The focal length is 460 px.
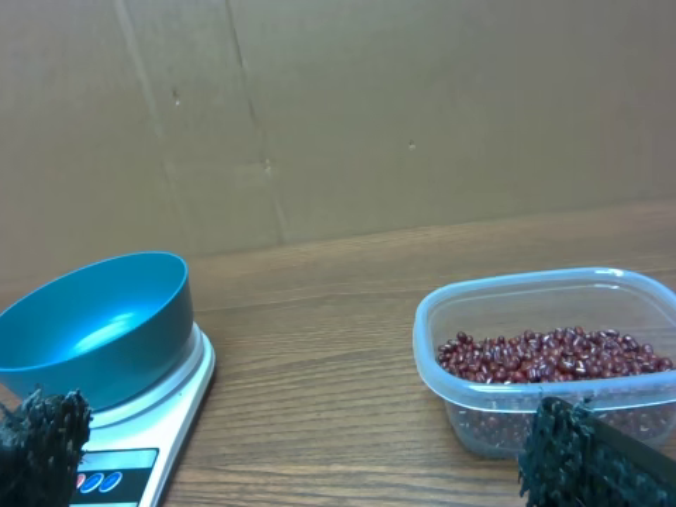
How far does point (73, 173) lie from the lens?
2.091 ft

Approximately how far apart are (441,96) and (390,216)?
0.535 ft

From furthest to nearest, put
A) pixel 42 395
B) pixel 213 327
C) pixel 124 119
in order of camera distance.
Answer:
pixel 124 119, pixel 213 327, pixel 42 395

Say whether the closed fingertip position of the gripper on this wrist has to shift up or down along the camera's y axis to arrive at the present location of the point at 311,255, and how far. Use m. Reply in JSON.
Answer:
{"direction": "up", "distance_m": 0.032}

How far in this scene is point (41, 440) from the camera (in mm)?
76

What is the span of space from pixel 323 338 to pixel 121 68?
17.05 inches

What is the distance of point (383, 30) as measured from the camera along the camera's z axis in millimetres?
525

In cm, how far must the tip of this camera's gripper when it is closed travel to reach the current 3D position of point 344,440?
25.0

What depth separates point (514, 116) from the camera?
55.4cm

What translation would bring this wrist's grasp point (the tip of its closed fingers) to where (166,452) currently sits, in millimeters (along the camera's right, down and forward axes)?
(-114, 105, 218)

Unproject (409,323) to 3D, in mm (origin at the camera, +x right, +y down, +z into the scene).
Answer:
(66, 66, 436)

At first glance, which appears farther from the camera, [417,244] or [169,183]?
[169,183]

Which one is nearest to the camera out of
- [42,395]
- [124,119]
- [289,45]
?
[42,395]

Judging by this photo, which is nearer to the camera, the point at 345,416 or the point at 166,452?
the point at 166,452

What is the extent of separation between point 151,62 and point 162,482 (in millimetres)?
488

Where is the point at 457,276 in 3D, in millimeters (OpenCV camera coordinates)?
(126, 25, 495)

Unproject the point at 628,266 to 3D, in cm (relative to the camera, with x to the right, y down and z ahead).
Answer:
(28.0, 1.3, 45.6)

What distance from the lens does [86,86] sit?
1.905 feet

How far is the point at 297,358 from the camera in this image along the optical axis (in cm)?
41.6

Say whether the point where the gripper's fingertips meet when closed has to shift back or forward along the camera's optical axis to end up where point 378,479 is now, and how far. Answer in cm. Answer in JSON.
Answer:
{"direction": "forward", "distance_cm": 19.7}

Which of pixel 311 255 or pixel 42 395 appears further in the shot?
pixel 311 255

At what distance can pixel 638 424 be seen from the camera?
24.6cm

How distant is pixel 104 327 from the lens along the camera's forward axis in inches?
16.82

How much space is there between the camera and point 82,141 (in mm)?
615

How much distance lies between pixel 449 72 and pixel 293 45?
18.7cm

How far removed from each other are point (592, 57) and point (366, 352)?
1.363 ft

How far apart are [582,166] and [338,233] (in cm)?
31.4
